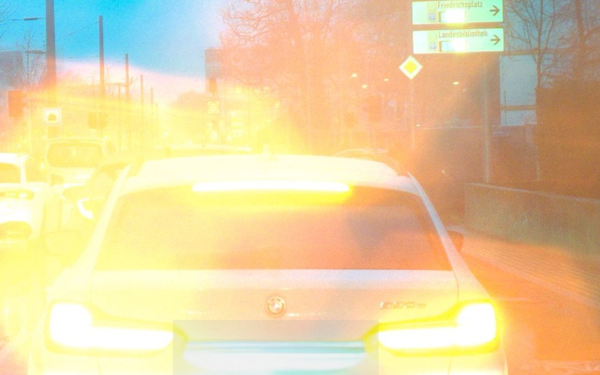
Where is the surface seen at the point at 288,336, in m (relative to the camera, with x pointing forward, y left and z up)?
(6.37, 0.04, -0.51)

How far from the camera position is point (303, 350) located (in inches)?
250

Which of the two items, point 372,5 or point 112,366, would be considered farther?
point 372,5

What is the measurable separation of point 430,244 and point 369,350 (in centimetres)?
43

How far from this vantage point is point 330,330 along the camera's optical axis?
6.36 m

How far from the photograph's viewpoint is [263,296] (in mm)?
6335

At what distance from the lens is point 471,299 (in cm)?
639

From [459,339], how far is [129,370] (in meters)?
1.14

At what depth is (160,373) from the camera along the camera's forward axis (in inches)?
248

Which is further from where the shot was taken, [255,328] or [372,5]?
[372,5]

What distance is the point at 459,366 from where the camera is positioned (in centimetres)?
638

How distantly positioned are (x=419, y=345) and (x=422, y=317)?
0.09 m

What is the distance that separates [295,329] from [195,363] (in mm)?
364

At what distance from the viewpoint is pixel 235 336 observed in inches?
251

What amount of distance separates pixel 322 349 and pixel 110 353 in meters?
0.73

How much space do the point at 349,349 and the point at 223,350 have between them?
432mm

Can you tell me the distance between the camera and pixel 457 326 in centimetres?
641

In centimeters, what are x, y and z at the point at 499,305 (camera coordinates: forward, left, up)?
(655, -70, -41)

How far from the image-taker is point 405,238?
20.9 ft

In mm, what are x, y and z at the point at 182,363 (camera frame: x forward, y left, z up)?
(6351, 404, -602)

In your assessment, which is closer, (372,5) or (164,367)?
(164,367)
